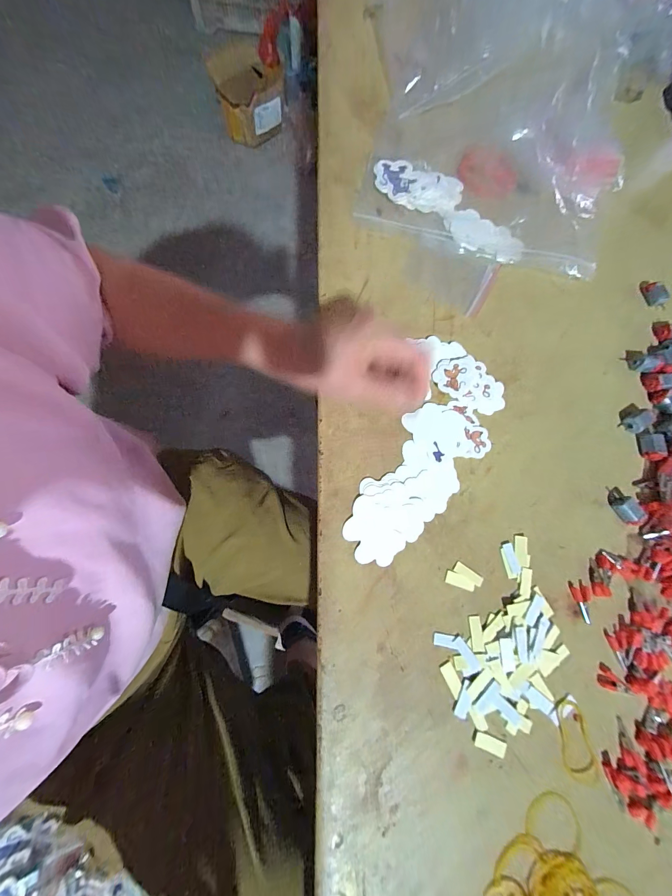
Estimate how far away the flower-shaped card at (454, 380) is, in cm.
34.3
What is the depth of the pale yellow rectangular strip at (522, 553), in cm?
30.9
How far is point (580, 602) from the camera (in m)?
0.299
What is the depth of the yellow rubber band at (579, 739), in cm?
26.9
